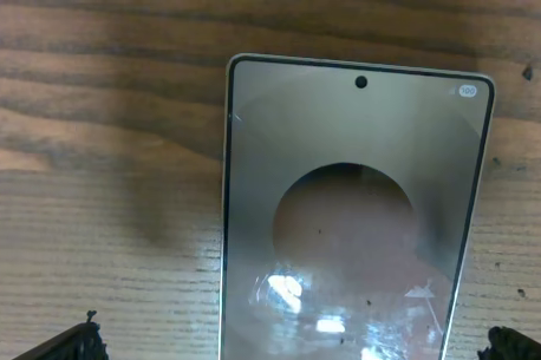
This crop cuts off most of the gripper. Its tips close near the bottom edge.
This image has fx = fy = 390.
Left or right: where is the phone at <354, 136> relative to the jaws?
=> right
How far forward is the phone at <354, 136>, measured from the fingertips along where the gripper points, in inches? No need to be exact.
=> 2 inches
